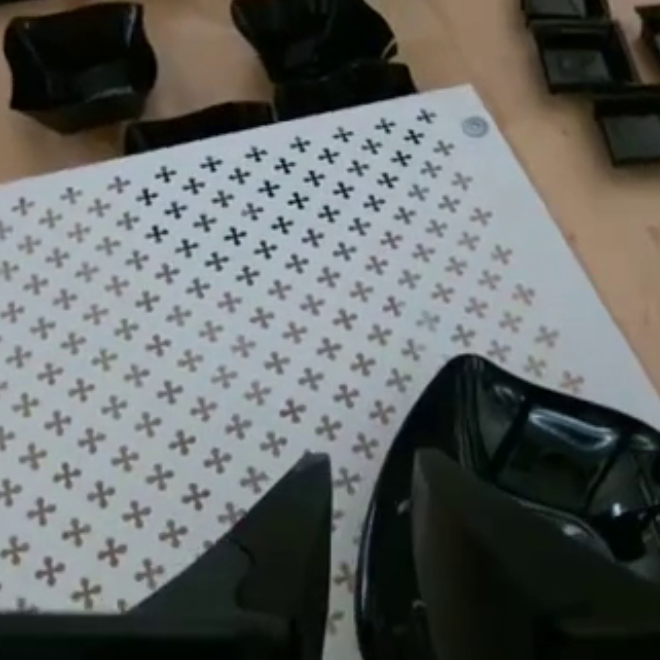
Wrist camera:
Input: To slide the wavy black dish at 81,58 toward the centre of the photo, which side of it should you push on, right or left?
Output: Left.
Input: If the wavy black dish at 81,58 slid sideways at a constant speed, which way, right or left, would get it out of the photo later?
Output: Right.
